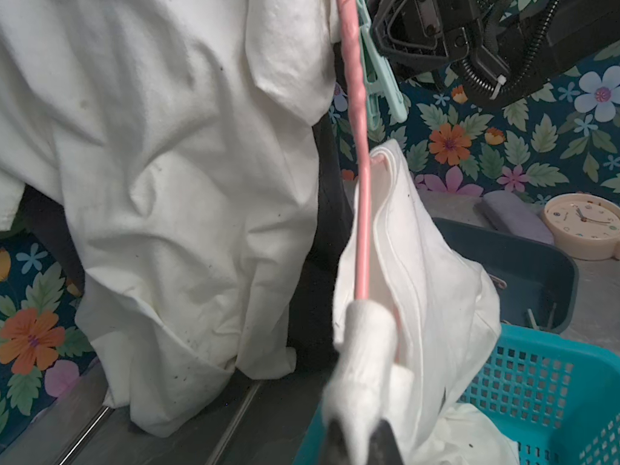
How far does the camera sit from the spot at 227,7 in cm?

28.3 centimetres

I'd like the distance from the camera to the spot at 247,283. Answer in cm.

42.9 centimetres

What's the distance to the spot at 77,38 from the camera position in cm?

31.0 centimetres

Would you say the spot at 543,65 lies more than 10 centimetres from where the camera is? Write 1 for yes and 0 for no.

1

